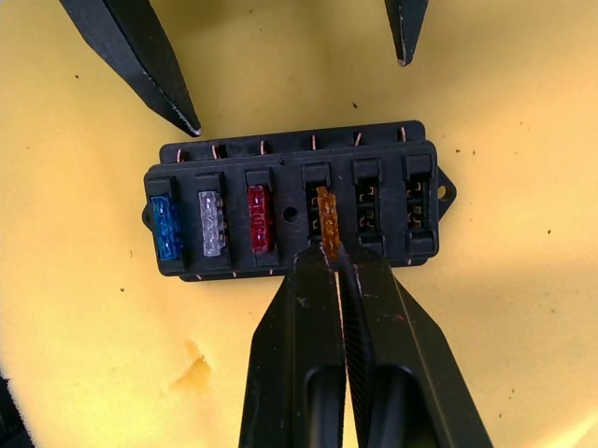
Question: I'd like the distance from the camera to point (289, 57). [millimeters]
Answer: About 130 mm

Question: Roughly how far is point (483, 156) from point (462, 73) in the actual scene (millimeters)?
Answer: About 30 mm

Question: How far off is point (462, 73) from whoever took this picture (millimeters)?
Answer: About 129 mm

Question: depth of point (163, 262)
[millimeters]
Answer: About 111 mm

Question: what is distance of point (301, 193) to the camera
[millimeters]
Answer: About 109 mm

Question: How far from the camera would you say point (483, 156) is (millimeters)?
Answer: About 131 mm

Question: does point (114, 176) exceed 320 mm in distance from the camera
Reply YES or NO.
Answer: NO

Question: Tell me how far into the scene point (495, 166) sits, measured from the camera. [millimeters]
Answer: About 131 mm

